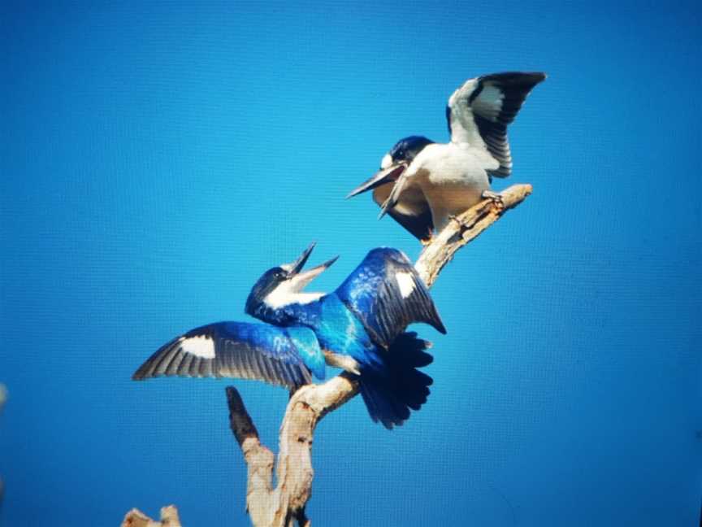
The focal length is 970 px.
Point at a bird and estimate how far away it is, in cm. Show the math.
Location: (320, 333)
Endpoints: (135, 372), (442, 326)
Apparent span = √((442 − 135)² + (372 − 326)²) = 310 px
True span ≈ 22.5 cm
Depth = focal length × true span ÷ apparent span = 970 × 22.5 ÷ 310 = 70.4 cm
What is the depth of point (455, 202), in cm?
74.1
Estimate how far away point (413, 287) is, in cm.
69.8
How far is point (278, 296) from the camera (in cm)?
72.0
